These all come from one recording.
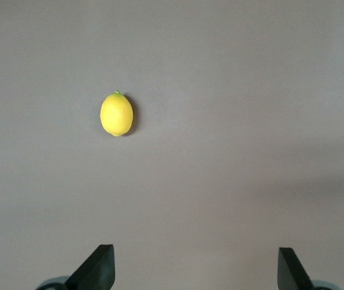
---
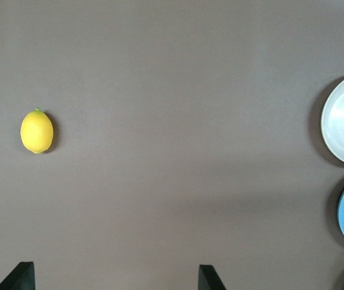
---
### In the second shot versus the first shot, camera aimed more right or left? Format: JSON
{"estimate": "right"}

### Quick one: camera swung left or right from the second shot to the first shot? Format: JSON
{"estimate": "left"}

